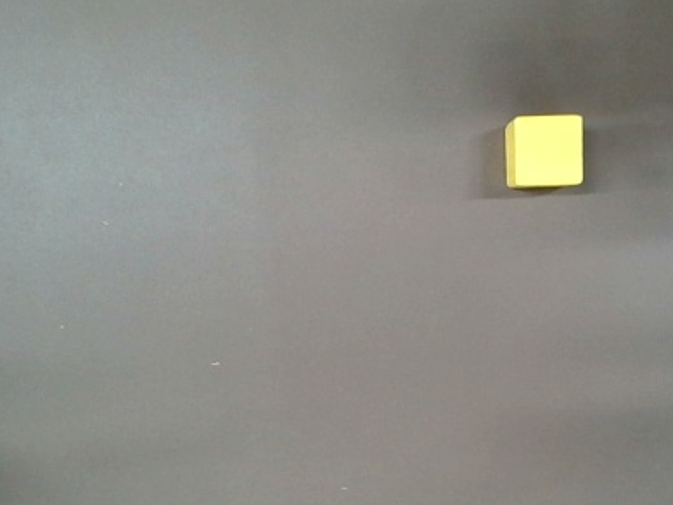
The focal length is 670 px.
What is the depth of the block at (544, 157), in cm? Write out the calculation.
Actual span ≈ 5.3 cm
Endpoints: (544, 115), (544, 189)
Span in the image = 189 - 115 = 74 px
Distance = focal length * actual span / span in the image = 670 * 5.3 / 74 = 48.0 cm
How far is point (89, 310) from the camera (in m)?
0.555
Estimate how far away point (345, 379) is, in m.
0.563
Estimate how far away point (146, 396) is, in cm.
56.6
